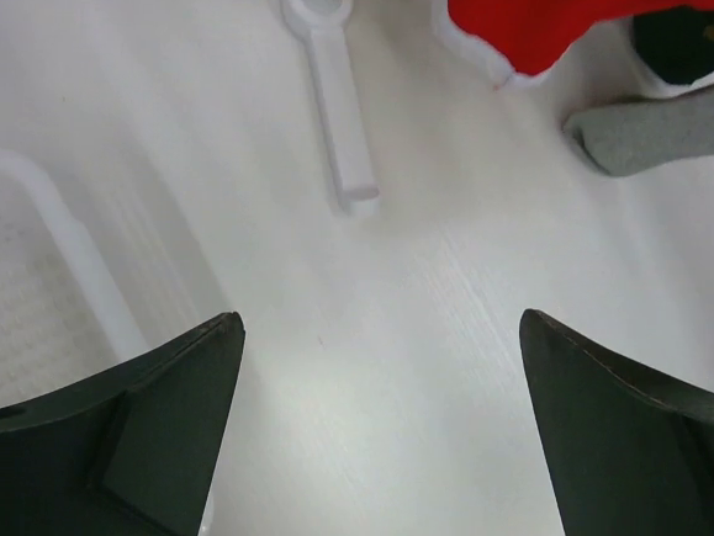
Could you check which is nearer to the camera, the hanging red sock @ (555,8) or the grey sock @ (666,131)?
the hanging red sock
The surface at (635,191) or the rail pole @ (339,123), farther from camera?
the surface at (635,191)
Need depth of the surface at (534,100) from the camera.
0.459 meters
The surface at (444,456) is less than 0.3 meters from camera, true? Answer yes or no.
no
